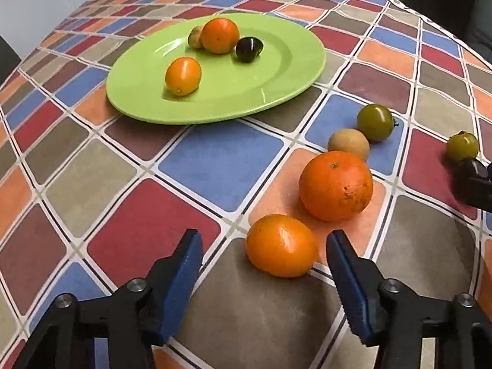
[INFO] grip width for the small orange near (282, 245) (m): 0.035
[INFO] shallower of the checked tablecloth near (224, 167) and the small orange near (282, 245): small orange
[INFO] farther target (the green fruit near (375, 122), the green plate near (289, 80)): green plate
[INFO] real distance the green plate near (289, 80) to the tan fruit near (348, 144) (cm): 8.5
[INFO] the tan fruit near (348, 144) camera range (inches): 6.1
